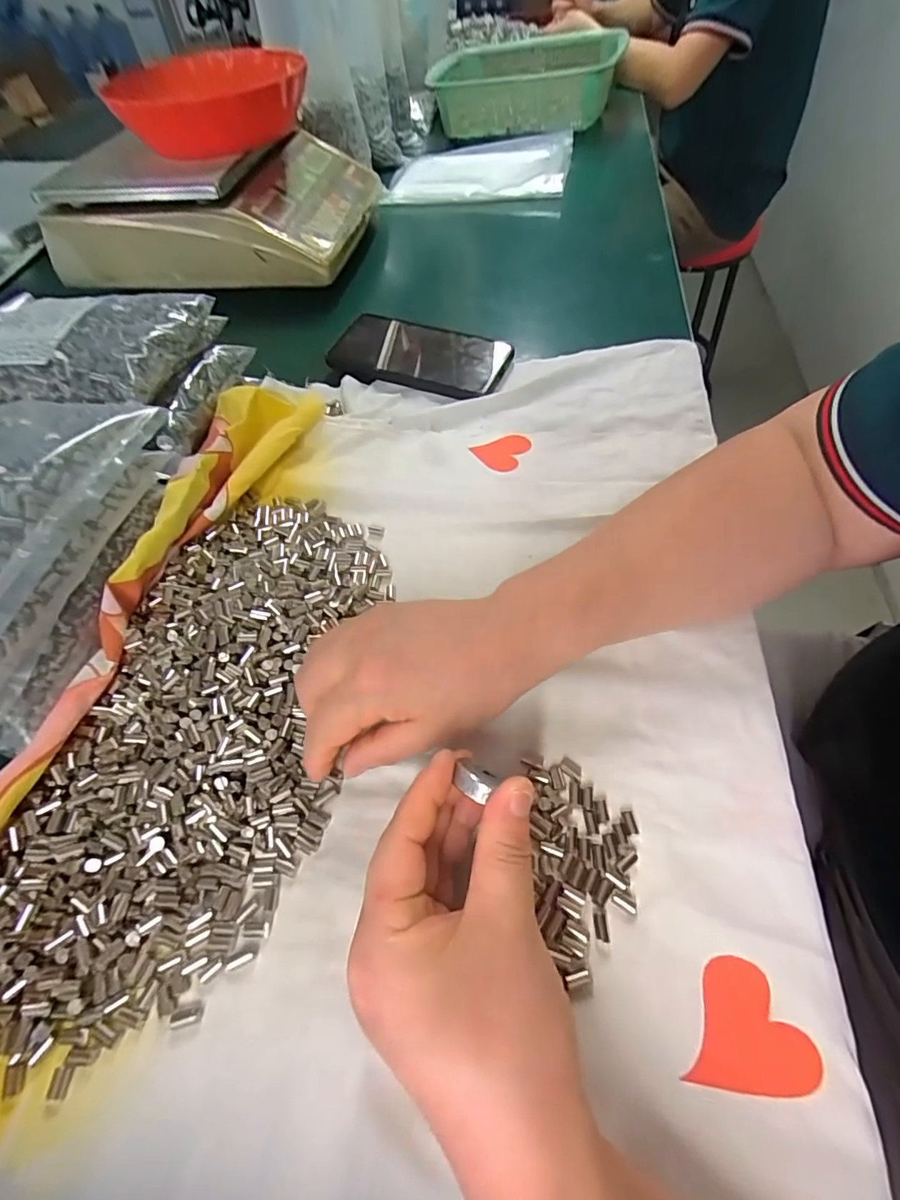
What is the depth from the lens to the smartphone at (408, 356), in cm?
46.8
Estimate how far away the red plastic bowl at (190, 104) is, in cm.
54.7
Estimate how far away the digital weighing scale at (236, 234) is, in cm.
60.9
